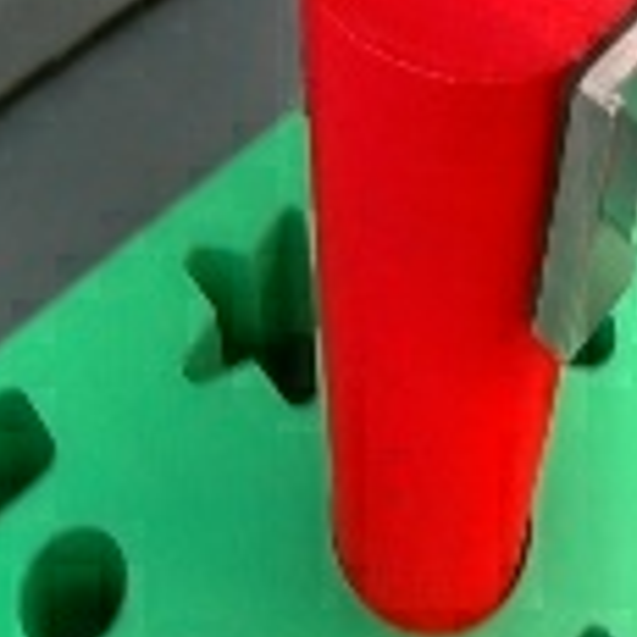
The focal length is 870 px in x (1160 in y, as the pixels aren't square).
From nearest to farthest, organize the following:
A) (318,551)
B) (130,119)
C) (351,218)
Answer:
(351,218)
(318,551)
(130,119)

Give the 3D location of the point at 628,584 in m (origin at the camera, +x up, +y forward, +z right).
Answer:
(-0.051, 0.216, 0.080)

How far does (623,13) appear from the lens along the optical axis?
114mm

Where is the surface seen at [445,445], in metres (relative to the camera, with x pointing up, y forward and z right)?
(-0.018, 0.157, 0.023)

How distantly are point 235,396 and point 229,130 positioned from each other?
0.146 metres

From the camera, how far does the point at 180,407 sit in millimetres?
248

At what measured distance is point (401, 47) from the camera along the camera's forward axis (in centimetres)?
11.3

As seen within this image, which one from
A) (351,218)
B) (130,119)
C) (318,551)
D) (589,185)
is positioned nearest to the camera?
(589,185)

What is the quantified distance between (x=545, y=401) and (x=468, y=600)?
0.054 metres

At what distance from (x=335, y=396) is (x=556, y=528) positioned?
8.5 cm

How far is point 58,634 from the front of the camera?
0.242 meters

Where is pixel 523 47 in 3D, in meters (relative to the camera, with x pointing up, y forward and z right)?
(0.026, 0.112, 0.027)

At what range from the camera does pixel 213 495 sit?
234 mm

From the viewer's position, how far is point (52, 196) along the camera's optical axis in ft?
1.179

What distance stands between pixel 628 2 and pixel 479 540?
3.72 inches

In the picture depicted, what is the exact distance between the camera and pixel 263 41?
39.9 cm

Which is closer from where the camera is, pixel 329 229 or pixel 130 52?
pixel 329 229

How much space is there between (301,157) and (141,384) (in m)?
0.080

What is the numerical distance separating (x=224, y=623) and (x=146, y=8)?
0.263 metres

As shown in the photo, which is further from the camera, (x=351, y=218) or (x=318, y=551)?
(x=318, y=551)

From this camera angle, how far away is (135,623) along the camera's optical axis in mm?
219

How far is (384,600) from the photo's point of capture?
20.6 centimetres
